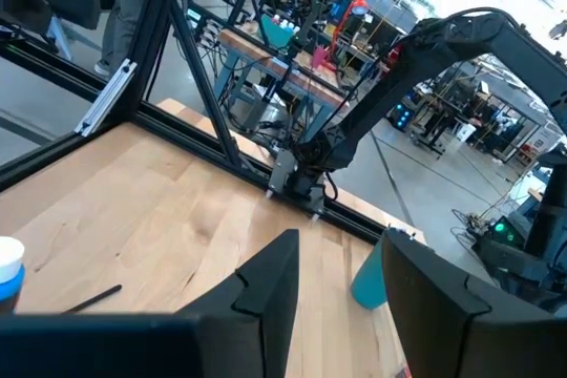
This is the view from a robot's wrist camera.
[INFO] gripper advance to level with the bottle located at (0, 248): 4.4 inches
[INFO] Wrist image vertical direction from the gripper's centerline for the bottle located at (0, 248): down
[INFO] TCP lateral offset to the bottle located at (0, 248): left: 9.1 inches
